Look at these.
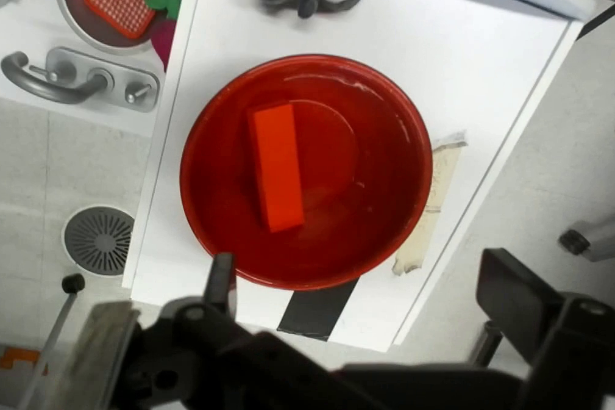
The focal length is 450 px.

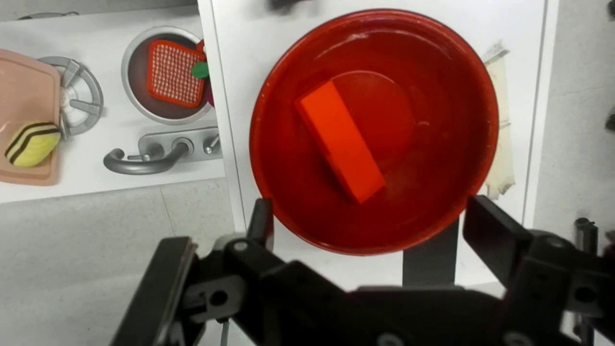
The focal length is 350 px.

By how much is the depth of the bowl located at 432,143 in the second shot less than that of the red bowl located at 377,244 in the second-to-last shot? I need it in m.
0.051
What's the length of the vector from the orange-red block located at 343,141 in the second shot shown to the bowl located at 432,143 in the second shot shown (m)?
0.065
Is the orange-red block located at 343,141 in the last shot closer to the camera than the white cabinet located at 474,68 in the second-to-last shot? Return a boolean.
True
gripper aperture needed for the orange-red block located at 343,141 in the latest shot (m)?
0.029
